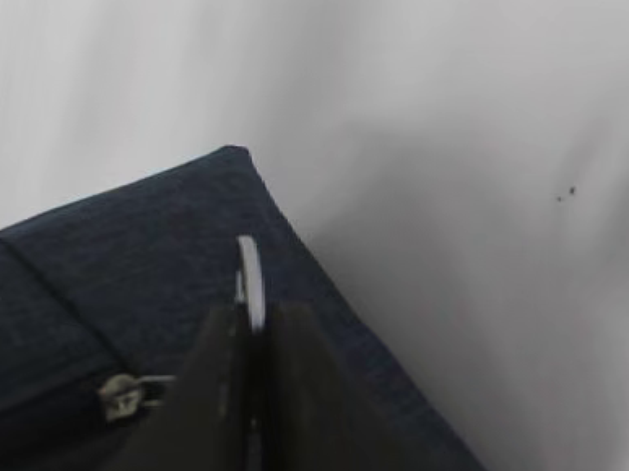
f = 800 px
(1) Farther one, the spot at pixel (78, 91) or the spot at pixel (205, 75)?
Solution: I think the spot at pixel (78, 91).
(2) Assess if the spot at pixel (329, 95) is at a larger distance from the camera than the spot at pixel (486, 208). Return a boolean.
Solution: True
(3) Work out how far the spot at pixel (608, 163) is from the camera's viewpoint.
Solution: The camera is 18.1 cm from the spot at pixel (608, 163).
